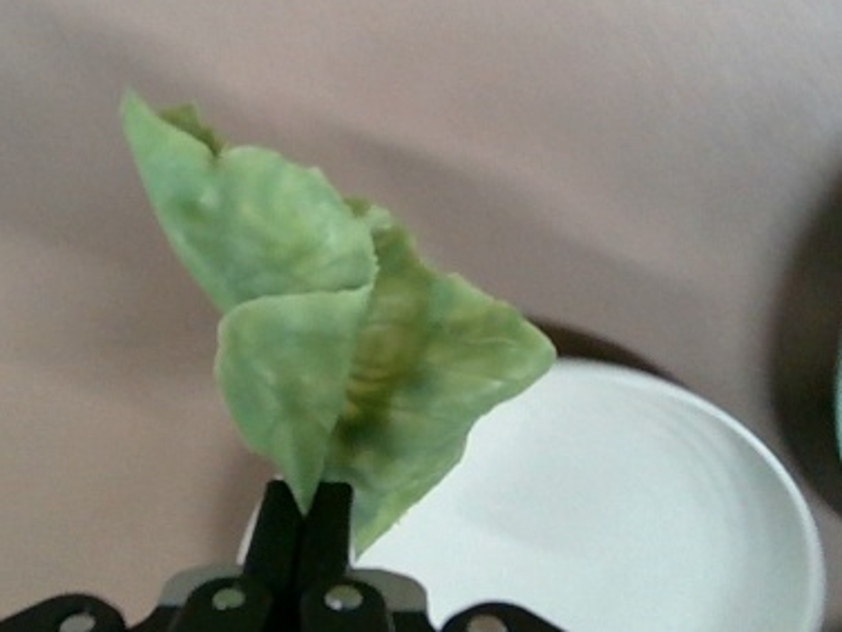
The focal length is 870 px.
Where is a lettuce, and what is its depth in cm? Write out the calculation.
Position in the image: (362, 358)
Endpoints: (127, 137), (459, 455)
Span in pixels = √((459 − 127)² + (455 − 137)²) = 460 px
Actual span ≈ 8.4 cm
Distance = focal length × actual span ÷ span in pixels = 870 × 8.4 ÷ 460 = 15.9 cm
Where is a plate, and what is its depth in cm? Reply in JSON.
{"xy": [610, 503], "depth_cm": 29.2}
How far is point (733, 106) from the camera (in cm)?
25.4
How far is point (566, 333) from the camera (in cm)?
28.0
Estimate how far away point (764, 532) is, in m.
0.281
